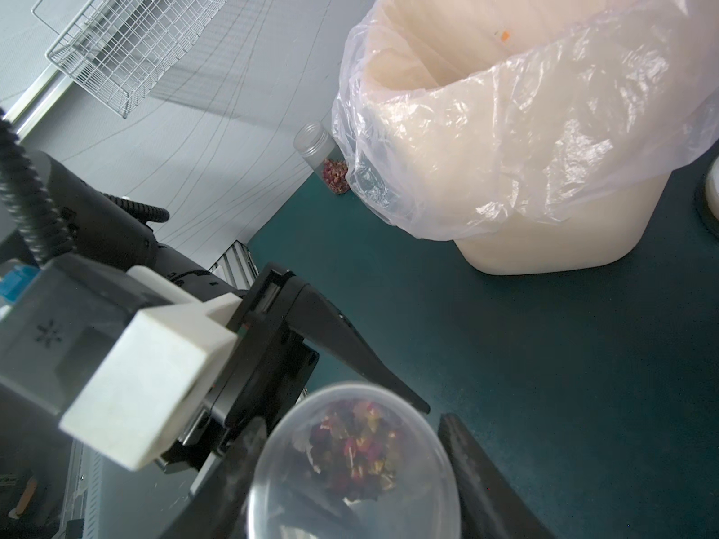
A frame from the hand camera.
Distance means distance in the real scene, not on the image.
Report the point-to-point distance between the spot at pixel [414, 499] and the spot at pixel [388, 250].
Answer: The distance from the spot at pixel [414, 499] to the spot at pixel [388, 250] is 424mm.
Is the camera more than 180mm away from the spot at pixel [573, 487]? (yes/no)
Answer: Yes.
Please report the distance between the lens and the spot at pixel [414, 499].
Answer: Seen from the camera, the spot at pixel [414, 499] lies at a depth of 80mm.
